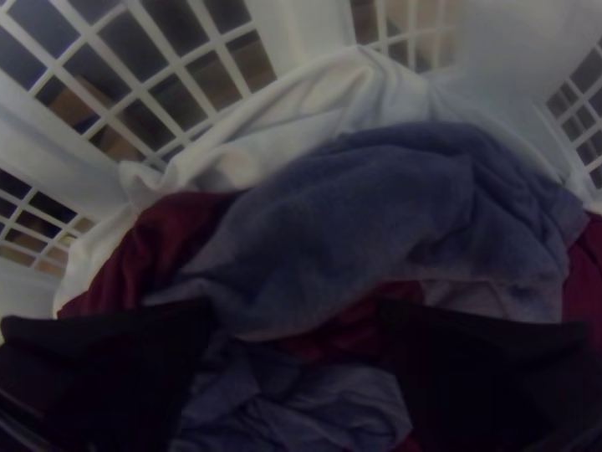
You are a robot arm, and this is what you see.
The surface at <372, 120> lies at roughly 14.4 cm from the camera.
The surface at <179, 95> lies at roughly 12.1 cm from the camera.
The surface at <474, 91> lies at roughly 16.9 cm from the camera.
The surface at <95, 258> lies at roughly 15.8 cm from the camera.
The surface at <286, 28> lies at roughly 11.3 cm from the camera.
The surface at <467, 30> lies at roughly 13.5 cm from the camera.
